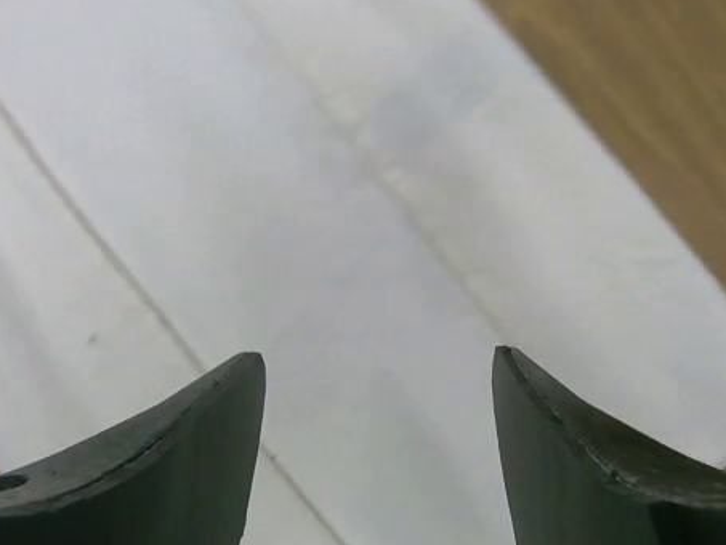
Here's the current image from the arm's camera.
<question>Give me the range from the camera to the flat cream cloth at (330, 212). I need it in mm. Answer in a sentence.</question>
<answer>The camera depth at the flat cream cloth at (330, 212) is 273 millimetres.</answer>
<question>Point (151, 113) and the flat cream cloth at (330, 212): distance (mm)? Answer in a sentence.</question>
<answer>The straight-line distance between point (151, 113) and the flat cream cloth at (330, 212) is 90 millimetres.</answer>
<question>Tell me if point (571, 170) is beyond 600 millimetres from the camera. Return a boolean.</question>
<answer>false</answer>
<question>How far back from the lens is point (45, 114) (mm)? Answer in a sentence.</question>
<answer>In camera coordinates, point (45, 114) has a depth of 288 millimetres.</answer>
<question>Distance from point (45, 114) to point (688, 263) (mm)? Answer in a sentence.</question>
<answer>Between point (688, 263) and point (45, 114), the distance is 284 millimetres.</answer>
